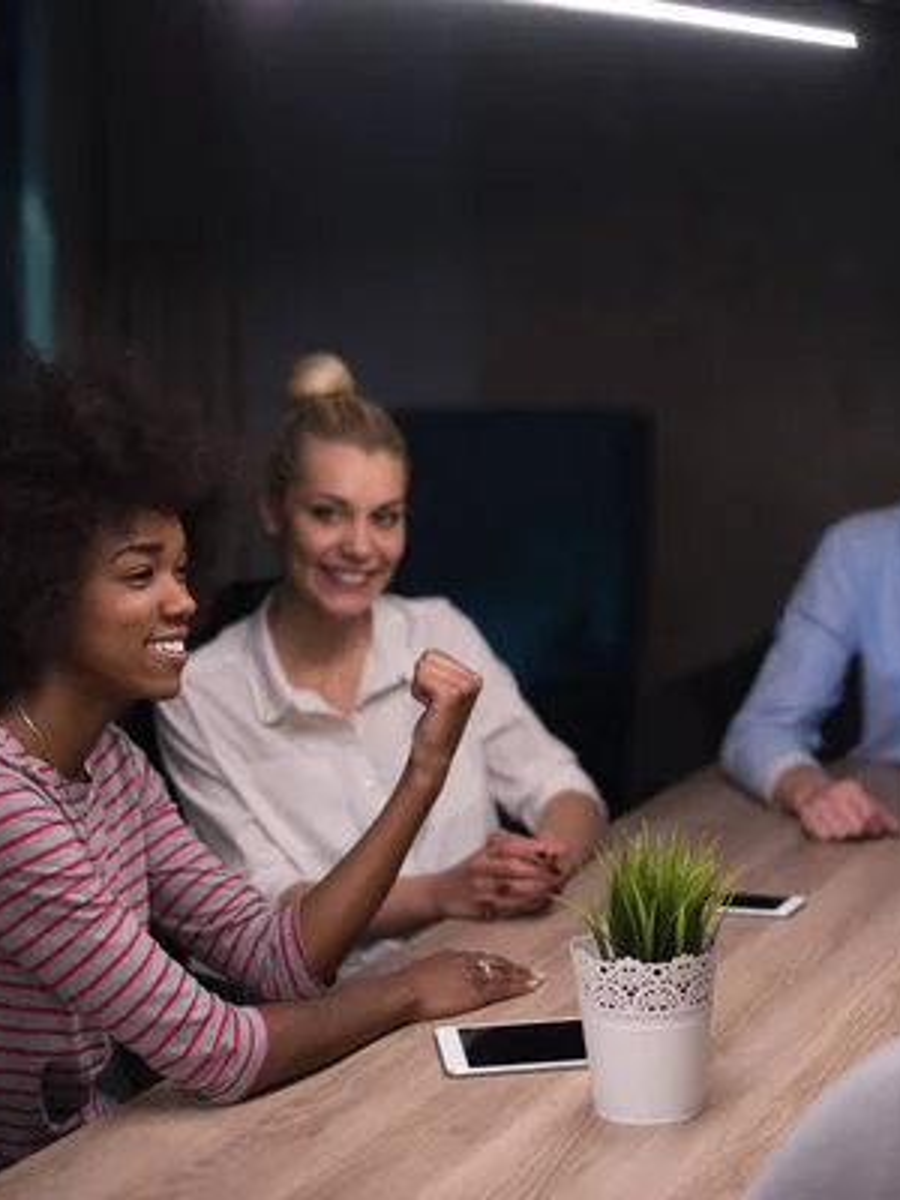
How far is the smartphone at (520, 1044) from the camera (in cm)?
187.3
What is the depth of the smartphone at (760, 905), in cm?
234.5
